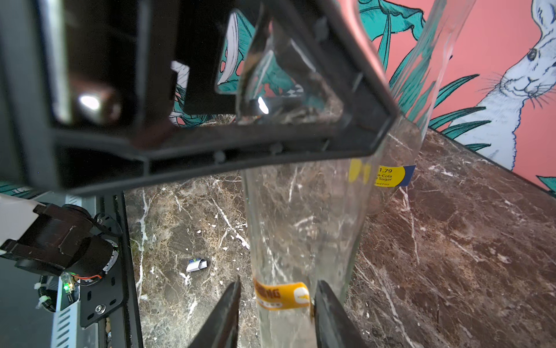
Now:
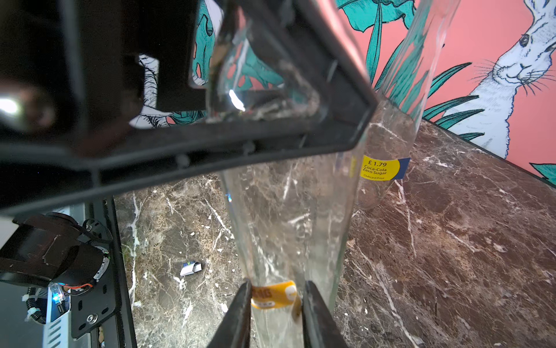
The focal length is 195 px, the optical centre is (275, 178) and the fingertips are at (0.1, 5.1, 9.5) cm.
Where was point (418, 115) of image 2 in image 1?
[424, 124]
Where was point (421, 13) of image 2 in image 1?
[430, 26]
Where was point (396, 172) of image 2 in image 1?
[401, 179]
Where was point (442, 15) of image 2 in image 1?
[449, 30]
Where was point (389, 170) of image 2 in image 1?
[395, 176]
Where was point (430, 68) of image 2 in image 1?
[437, 79]
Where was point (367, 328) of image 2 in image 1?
[368, 332]
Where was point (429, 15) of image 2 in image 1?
[438, 29]
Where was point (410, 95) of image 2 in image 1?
[417, 104]
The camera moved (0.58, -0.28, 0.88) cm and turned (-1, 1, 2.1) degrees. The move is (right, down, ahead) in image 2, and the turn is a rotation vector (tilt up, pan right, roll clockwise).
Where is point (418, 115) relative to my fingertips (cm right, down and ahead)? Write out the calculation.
Match in image 1: (424, 124)
Lens distortion: small
Corrected for the turn = (424, 124) rotated by (1, -1, -2.1) degrees = (417, 116)
Parallax in x = 417 − 418 = -1 px, too small to triangulate
Depth ≈ 22.2 cm
Right of the camera ≈ 16.3 cm
Down from the camera ≈ -6.7 cm
From the fingertips = (right, down, depth) − fingertips = (16.3, -6.7, 22.2) − (0.1, 5.1, 9.5) = (16.2, -11.8, 12.7) cm
Would closing now pinch that exact spot? no
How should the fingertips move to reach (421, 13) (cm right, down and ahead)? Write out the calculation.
Match in image 1: (430, 26)
Lens distortion: small
Corrected for the turn = (430, 26) rotated by (1, -1, -2.1) degrees = (421, 17)
Parallax in y = 17 − 13 = 4 px, too small to triangulate
Depth ≈ 16.3 cm
Right of the camera ≈ 12.2 cm
Down from the camera ≈ -12.9 cm
From the fingertips = (right, down, depth) − fingertips = (12.2, -12.9, 16.3) − (0.1, 5.1, 9.5) = (12.1, -18.0, 6.8) cm
Would closing now pinch that exact spot? no
